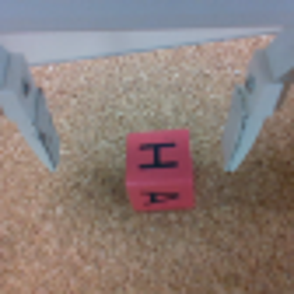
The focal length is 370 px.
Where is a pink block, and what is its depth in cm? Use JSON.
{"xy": [159, 166], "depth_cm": 19.4}
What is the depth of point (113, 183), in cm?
23.2
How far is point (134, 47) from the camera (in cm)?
29.8
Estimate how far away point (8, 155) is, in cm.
25.3
